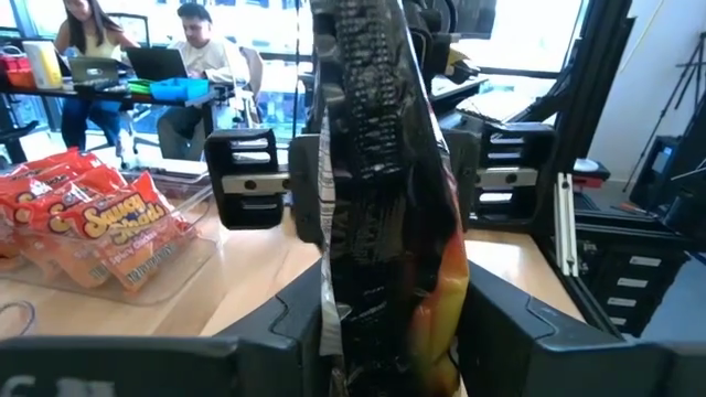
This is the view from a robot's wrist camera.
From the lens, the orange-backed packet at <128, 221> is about 0.410m away.
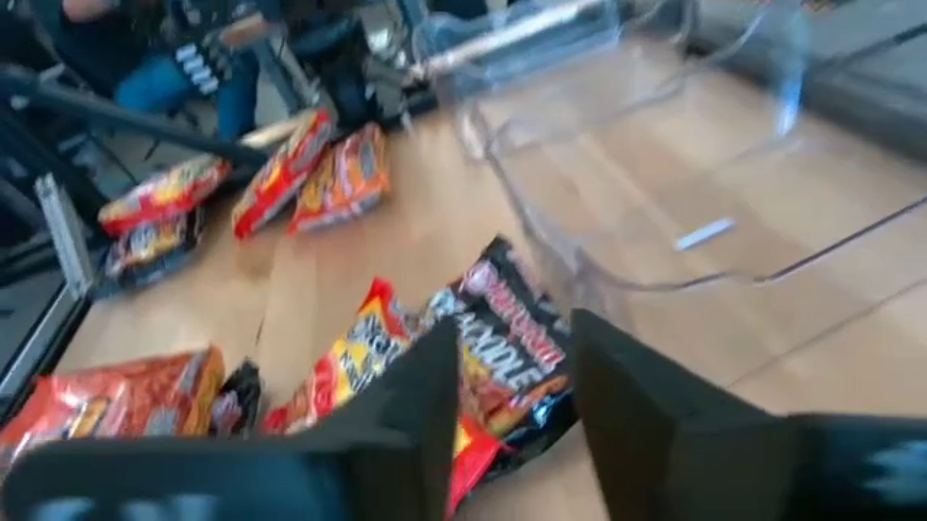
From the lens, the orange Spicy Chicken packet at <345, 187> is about 0.465m away.
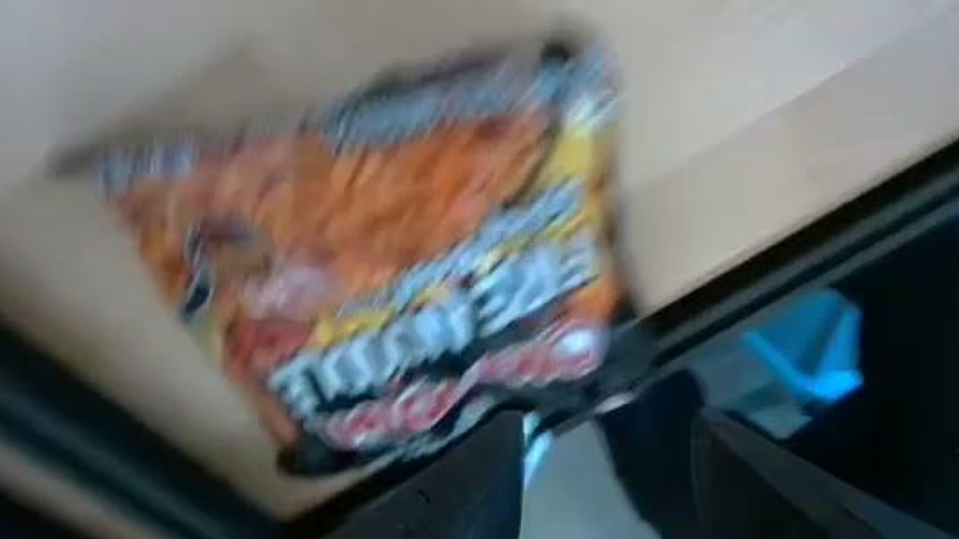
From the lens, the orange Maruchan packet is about 0.147m away.
